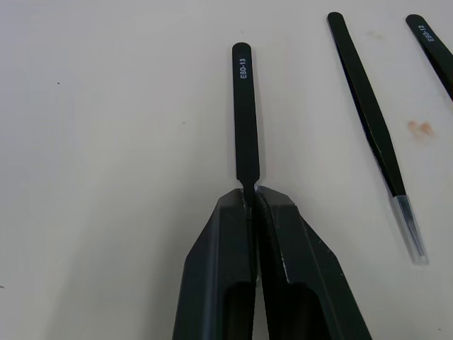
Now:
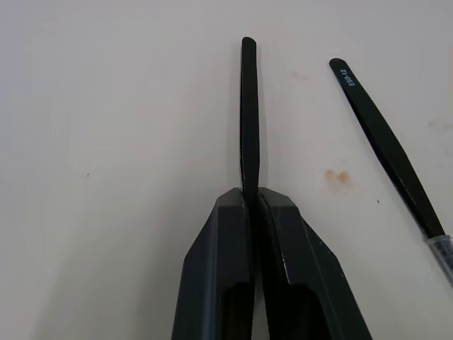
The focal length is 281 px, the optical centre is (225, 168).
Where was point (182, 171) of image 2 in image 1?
[280, 120]
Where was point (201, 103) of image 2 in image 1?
[288, 58]
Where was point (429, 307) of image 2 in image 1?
out of view
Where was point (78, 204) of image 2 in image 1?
[188, 146]
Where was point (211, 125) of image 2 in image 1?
[301, 79]
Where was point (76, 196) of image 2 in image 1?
[186, 139]
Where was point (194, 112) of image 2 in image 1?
[283, 67]
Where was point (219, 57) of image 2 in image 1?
[299, 14]
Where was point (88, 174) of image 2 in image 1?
[192, 121]
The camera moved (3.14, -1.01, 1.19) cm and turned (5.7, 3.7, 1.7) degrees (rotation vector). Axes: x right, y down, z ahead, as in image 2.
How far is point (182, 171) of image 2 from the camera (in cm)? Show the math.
In image 1: (280, 120)
Lens distortion: small
Corrected for the turn = (280, 120) rotated by (-5.7, -3.7, -1.7) degrees = (260, 147)
Disparity in x = 260 - 182 = 78 px
Pixels from centre = 260 - 225 = 35 px
Depth = (focal length * move right - pixels from centre * move ahead) / disparity = (281 * 3.14 - 35 * 1.19) / 78 = (882.34 - 41.65) / 78 = 840.69 / 78 = 10.8 cm
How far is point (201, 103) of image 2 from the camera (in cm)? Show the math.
In image 1: (288, 58)
Lens distortion: small
Corrected for the turn = (288, 58) rotated by (-5.7, -3.7, -1.7) degrees = (265, 89)
Disparity in x = 265 - 201 = 64 px
Pixels from centre = 265 - 225 = 40 px
Depth = (focal length * move right - pixels from centre * move ahead) / disparity = (281 * 3.14 - 40 * 1.19) / 64 = (882.34 - 47.6) / 64 = 834.74 / 64 = 13.0 cm
